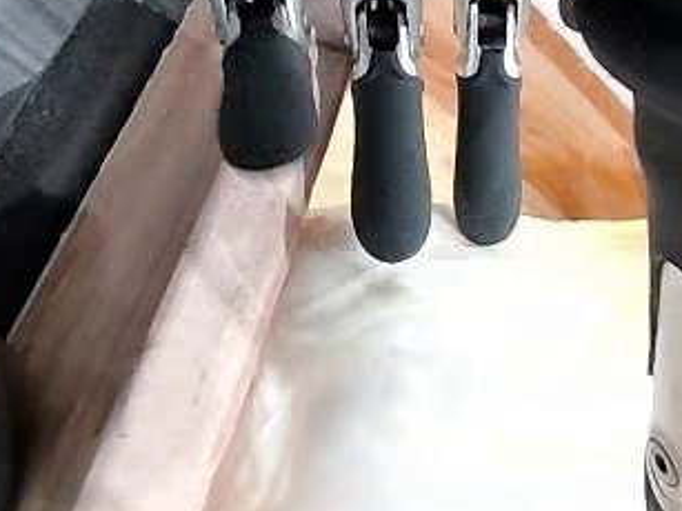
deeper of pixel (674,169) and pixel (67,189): Pixel (67,189).
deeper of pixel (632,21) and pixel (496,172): Pixel (496,172).
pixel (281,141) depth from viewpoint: 11.8 cm.
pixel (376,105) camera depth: 13.2 cm.
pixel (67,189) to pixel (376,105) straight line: 6.8 cm.
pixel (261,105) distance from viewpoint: 11.7 cm.
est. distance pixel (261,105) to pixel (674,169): 7.3 cm.
